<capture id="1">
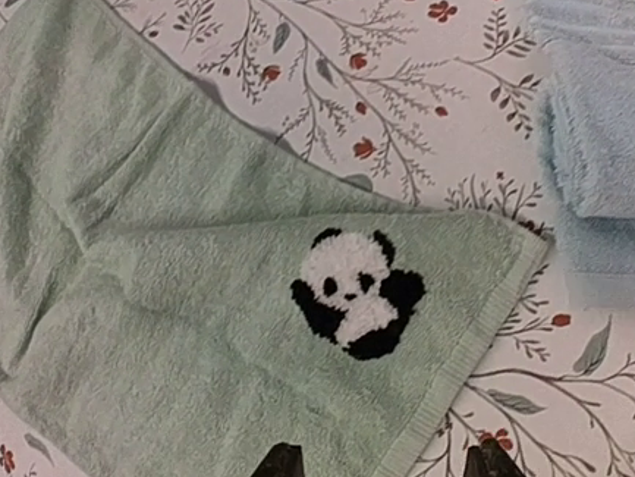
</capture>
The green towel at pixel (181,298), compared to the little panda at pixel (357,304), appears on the left side in the image.
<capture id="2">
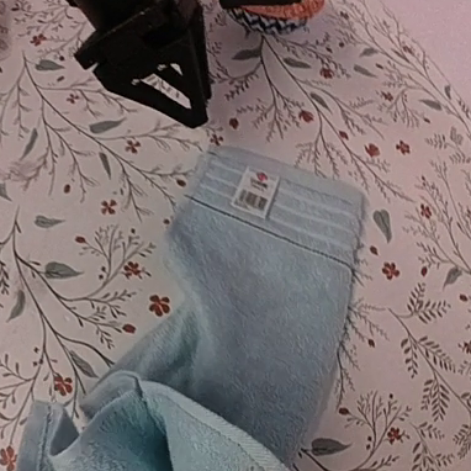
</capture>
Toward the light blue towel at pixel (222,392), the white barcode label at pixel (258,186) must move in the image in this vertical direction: down.
